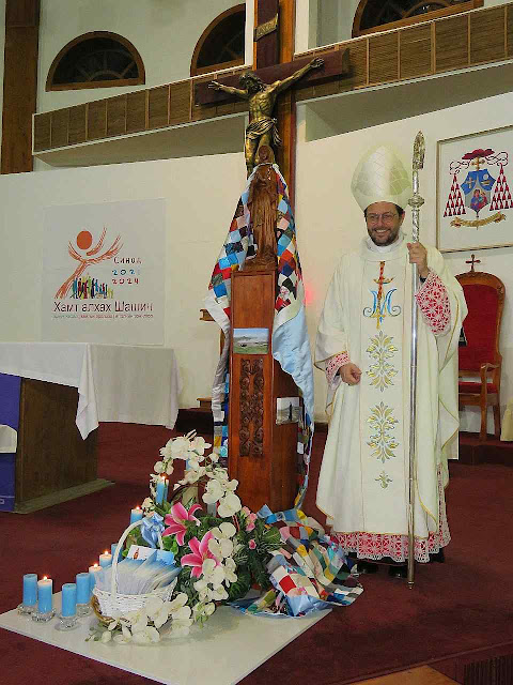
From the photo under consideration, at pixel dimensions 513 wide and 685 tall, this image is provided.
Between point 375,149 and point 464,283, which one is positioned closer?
point 375,149

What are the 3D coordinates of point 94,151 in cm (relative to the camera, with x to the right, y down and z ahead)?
(-212, -249, 970)

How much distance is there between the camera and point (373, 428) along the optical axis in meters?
3.02

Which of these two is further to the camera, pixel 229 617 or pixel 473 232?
pixel 473 232

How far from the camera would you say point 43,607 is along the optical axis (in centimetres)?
231

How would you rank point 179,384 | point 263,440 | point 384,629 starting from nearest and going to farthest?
point 384,629 < point 263,440 < point 179,384

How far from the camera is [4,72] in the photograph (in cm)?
1016

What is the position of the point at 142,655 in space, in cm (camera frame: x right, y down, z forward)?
(-32, 89, 212)

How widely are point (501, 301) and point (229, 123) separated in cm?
398

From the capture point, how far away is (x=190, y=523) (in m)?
2.51

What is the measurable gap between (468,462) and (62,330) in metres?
5.18

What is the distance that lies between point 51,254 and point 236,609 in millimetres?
7070

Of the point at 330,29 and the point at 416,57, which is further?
the point at 330,29

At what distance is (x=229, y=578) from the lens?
2.33 meters

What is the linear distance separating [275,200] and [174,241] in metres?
5.12

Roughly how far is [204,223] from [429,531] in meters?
5.74

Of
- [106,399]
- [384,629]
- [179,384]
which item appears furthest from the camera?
[179,384]

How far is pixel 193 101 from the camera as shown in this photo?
27.8 ft

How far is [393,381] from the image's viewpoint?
303cm

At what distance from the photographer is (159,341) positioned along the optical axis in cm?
833

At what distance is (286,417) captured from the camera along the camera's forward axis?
3148 mm

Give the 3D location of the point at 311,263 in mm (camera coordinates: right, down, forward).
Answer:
(566, -807, 7625)

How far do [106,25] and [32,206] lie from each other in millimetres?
2856
